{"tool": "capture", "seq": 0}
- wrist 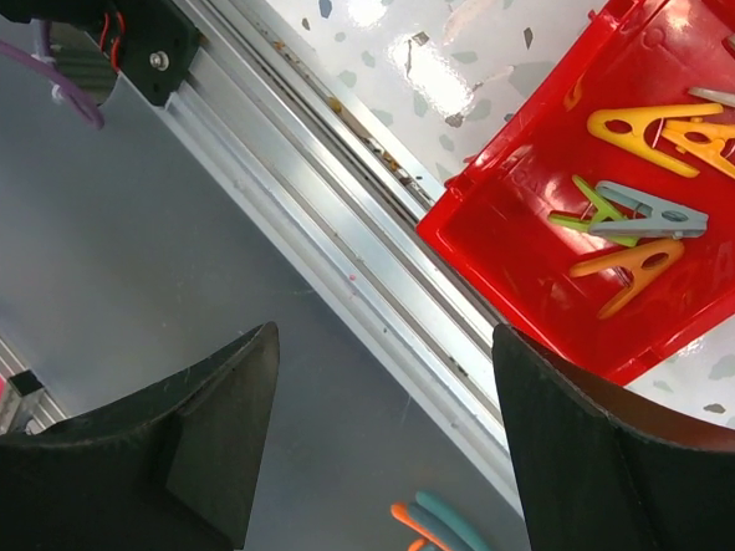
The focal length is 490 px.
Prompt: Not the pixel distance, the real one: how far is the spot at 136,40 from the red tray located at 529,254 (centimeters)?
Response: 31.9

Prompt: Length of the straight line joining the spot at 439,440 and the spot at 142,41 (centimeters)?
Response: 36.6

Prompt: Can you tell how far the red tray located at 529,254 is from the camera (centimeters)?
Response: 27.5

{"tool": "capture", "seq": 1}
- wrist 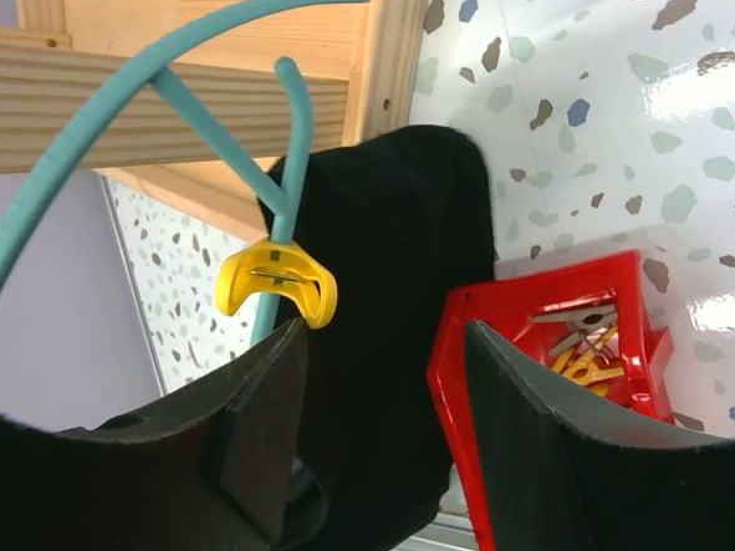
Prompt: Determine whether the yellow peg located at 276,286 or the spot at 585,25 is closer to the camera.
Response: yellow peg located at 276,286

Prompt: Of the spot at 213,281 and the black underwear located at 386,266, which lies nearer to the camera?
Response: black underwear located at 386,266

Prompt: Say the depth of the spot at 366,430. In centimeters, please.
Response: 26.4

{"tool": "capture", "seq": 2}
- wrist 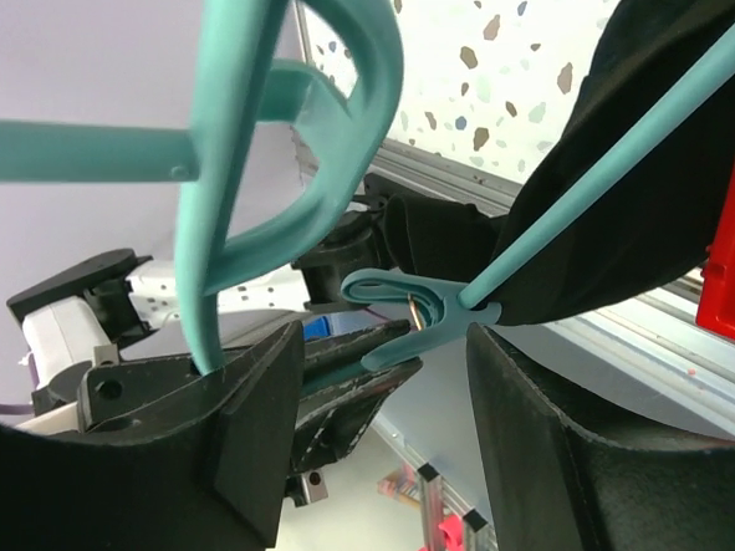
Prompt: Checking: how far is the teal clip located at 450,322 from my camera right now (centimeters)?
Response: 16.3

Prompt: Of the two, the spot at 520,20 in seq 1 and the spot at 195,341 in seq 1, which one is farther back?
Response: spot at 195,341 in seq 1

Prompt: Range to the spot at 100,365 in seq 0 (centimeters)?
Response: 54.4

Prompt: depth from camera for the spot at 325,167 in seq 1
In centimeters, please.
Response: 22.9

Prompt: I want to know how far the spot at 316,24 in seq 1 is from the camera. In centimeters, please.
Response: 38.3

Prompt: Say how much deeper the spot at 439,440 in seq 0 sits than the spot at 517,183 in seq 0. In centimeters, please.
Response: 8.7

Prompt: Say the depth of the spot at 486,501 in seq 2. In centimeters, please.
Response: 69.6

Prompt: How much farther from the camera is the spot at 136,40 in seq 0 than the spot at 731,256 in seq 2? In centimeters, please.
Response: 15.0

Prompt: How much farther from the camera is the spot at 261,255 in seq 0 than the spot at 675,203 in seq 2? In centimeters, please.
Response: 18.4

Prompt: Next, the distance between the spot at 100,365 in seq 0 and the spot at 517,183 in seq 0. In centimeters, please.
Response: 48.7

